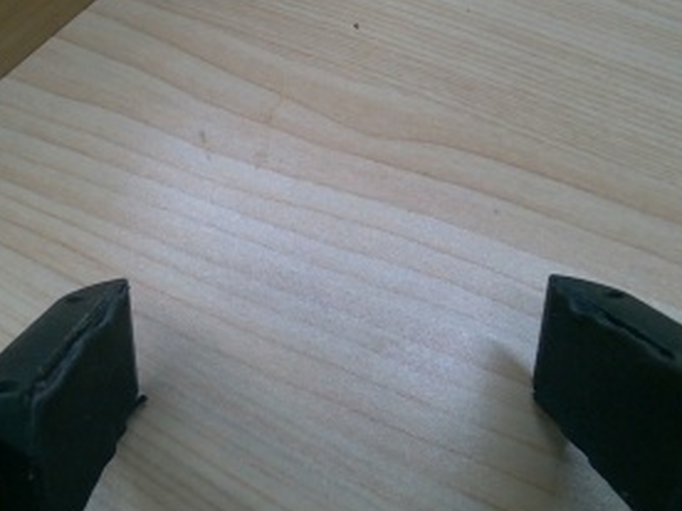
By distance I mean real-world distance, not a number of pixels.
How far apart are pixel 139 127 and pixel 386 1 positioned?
3.33 inches

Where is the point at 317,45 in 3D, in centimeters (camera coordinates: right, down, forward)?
(-0.7, -5.9, 15.3)

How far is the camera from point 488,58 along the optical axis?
6.07 inches

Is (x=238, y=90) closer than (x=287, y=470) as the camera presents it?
No

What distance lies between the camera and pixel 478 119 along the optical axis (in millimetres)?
142

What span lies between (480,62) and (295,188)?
6.7cm

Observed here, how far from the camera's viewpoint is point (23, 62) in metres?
0.141

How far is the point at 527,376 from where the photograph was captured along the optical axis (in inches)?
4.22

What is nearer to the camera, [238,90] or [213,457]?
[213,457]

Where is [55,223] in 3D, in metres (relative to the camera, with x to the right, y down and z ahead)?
(-0.065, -0.007, 0.116)

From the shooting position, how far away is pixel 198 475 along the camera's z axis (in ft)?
0.302

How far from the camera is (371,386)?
4.07 inches

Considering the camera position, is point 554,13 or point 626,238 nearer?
point 626,238

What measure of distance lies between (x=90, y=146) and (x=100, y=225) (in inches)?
0.97

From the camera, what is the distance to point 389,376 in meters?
0.105

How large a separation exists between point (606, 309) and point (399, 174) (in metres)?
0.063

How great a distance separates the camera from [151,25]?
0.153 metres

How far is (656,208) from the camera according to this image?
0.131m

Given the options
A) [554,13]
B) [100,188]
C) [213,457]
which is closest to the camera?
[213,457]

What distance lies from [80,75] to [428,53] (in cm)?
9.6

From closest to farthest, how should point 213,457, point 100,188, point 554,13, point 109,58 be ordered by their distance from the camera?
1. point 213,457
2. point 100,188
3. point 109,58
4. point 554,13

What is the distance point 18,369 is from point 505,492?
8.1 cm

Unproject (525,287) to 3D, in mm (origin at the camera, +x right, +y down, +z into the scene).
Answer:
(38, 7, 117)
